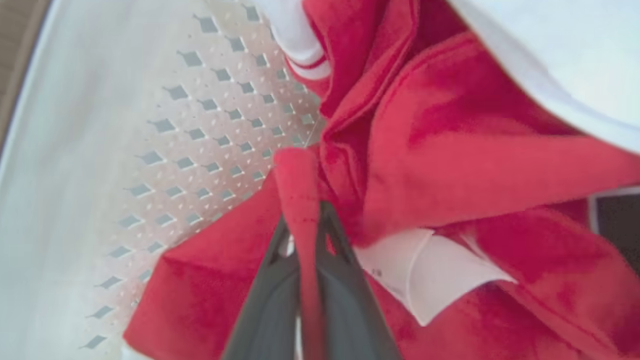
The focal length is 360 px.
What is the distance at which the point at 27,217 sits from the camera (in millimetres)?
106

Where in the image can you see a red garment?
[293, 180]

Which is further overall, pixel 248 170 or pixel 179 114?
pixel 248 170

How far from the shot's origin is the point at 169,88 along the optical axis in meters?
0.122

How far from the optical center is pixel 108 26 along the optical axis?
96 mm

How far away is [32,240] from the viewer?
4.37 inches

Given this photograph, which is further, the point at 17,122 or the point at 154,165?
the point at 154,165

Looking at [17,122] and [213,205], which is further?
[213,205]

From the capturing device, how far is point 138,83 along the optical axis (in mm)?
113

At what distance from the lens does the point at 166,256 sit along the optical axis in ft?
0.517

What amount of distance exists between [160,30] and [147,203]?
0.234 ft

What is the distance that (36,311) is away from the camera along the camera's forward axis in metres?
0.122

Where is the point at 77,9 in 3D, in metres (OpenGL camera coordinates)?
(-0.064, 0.045, -0.089)

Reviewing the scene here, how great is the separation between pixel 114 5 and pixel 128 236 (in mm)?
90

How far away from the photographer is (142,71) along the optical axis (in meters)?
0.111

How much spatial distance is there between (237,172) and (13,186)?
88 millimetres

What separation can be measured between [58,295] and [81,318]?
0.68 inches

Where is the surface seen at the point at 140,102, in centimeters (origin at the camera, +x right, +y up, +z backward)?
(-6.1, 2.6, -11.8)
